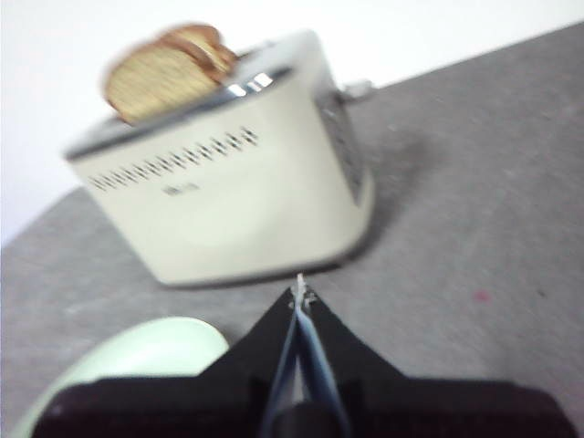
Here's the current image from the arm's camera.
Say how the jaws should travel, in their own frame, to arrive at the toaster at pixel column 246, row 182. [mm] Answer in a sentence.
Go 42 millimetres to the left, 21 millimetres down and 204 millimetres forward.
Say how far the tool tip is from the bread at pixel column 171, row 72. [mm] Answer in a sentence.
The gap from the gripper tips to the bread at pixel column 171, row 72 is around 252 millimetres.
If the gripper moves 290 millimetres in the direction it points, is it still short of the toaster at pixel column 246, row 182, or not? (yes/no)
no
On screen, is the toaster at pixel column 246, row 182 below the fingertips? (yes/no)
No.
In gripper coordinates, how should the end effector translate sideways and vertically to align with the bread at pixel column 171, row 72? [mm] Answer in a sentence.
Move the gripper 99 millimetres to the left and 62 millimetres up.
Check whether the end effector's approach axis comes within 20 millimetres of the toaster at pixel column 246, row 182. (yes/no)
no
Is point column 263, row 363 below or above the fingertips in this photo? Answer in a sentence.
Point column 263, row 363 appears below the fingertips in the photo.
